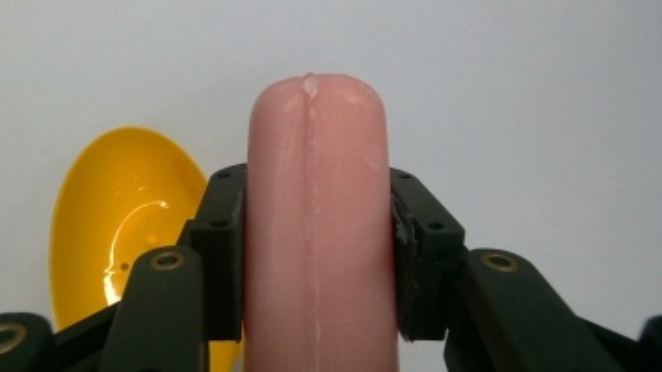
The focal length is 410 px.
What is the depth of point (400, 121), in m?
0.264
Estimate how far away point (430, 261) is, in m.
0.078
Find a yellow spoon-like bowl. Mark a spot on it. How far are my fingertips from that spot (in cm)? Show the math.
Where the fingertips would meet: at (302, 191), depth ≈ 10.8 cm
Yellow spoon-like bowl: at (121, 227), depth ≈ 19.1 cm
Ahead = object depth - fingertip depth = 19.1 - 10.8 = 8.3 cm
Right of the fingertips ≈ -8.2 cm
Down from the fingertips ≈ 1.4 cm
Distance = sqrt(ahead^2 + right^2 + down^2) = sqrt(8.3^2 + (-8.2)^2 + 1.4^2) = 11.8 cm
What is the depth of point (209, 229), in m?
0.079
